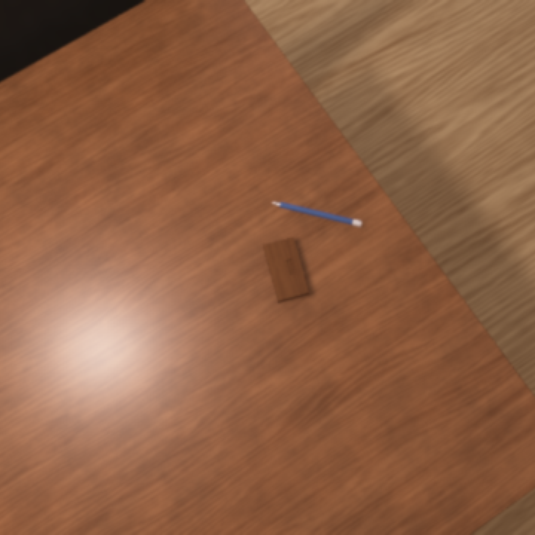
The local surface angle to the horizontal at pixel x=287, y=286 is 0°.
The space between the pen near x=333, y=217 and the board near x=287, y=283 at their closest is 3.9 cm.
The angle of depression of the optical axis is 77°.
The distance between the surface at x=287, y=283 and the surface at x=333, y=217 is 11.1 cm.
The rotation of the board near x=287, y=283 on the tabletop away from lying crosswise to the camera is 75°.
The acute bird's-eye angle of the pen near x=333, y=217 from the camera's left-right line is 15°.
